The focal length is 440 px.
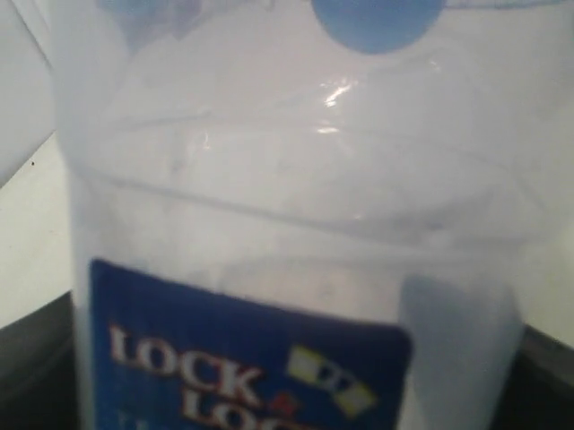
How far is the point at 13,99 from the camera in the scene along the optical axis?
1.883 feet

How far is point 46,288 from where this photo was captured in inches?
11.87

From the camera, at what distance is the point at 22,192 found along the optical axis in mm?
464

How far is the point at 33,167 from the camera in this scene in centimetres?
51.5
